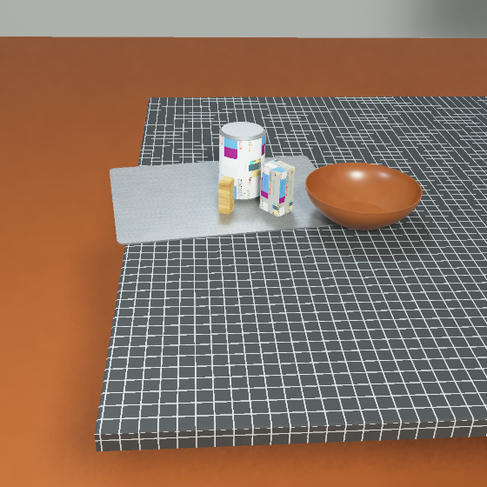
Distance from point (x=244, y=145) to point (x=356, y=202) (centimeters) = 20.5 centimetres
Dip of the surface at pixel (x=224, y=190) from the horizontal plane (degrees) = 90°
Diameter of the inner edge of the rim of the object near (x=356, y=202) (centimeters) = 17.3 centimetres
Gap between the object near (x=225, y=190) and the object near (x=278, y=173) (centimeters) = 4.1 centimetres
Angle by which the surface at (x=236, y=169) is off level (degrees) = 90°
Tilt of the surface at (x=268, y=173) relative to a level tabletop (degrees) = 89°
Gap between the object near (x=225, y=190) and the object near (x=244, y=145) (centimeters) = 2.6 centimetres
